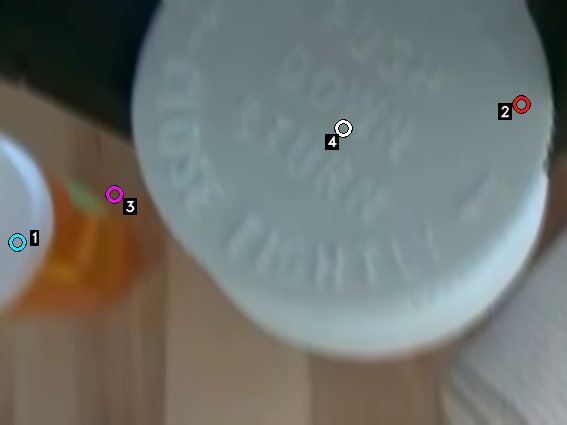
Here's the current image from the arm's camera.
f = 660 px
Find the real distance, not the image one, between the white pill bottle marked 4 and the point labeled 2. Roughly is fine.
2 cm
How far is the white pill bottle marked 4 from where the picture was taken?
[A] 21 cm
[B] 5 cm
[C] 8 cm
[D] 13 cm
C
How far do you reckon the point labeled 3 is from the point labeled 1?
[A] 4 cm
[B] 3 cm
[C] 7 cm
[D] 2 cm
C
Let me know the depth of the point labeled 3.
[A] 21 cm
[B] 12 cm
A
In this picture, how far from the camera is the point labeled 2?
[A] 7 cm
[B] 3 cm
A
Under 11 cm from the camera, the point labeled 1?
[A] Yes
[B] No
B
